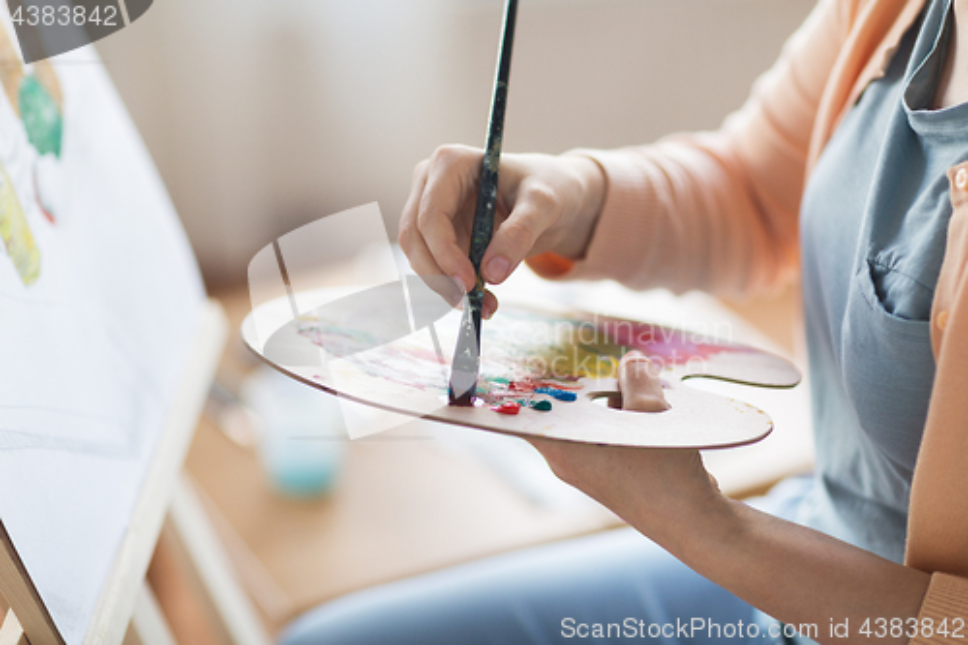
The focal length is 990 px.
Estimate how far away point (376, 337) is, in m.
0.68
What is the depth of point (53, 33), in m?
0.76
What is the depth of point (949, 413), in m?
0.59
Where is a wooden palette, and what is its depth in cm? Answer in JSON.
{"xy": [514, 363], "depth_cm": 67.7}
